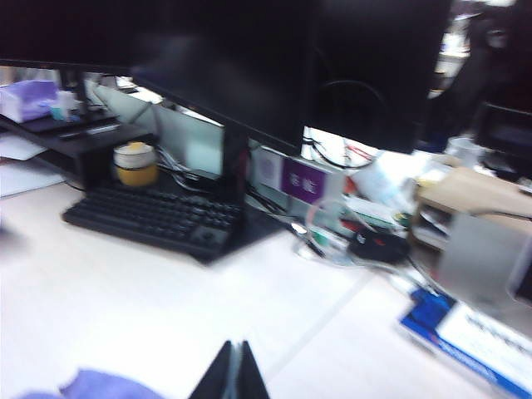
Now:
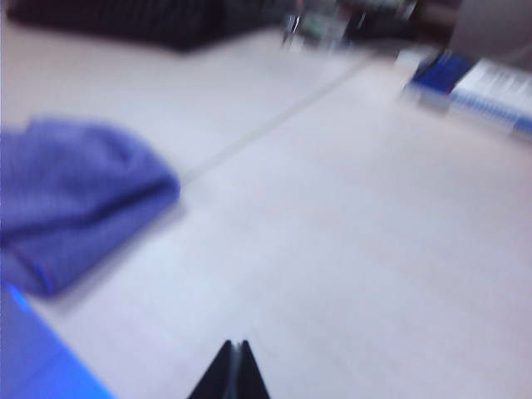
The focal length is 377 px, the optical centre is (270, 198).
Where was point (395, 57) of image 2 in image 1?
[390, 277]
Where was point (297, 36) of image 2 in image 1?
[306, 245]
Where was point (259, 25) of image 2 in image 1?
[273, 232]
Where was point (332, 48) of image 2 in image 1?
[335, 263]
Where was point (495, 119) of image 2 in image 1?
[476, 377]
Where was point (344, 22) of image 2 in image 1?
[345, 240]
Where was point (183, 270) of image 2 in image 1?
out of view
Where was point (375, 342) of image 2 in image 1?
out of view
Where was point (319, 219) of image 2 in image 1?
out of view
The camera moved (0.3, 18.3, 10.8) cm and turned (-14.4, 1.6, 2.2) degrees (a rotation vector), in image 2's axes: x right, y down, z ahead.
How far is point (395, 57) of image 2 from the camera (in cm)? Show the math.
In image 1: (390, 277)
Lens distortion: small
Without the rotation = (390, 277) rotated by (14.4, -1.6, -2.2) degrees = (377, 177)
Shift in y = 177 − 57 = 120 px
Pixels from centre = 177 − 198 = -21 px
Depth = (focal length × move down − pixels from centre × move ahead) ÷ shift = (377 × 18.3 − (-21) × 10.8) ÷ 120 = (6899.1 − (-226.8)) ÷ 120 = 7125.9 ÷ 120 = 59.4 cm
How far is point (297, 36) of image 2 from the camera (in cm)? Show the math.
In image 1: (306, 245)
Lens distortion: small
Without the rotation = (306, 245) rotated by (14.4, -1.6, -2.2) degrees = (295, 149)
Shift in y = 149 − 36 = 113 px
Pixels from centre = 149 − 198 = -49 px
Depth = (focal length × move down − pixels from centre × move ahead) ÷ shift = (377 × 18.3 − (-49) × 10.8) ÷ 113 = (6899.1 − (-529.2)) ÷ 113 = 7428.3 ÷ 113 = 65.7 cm
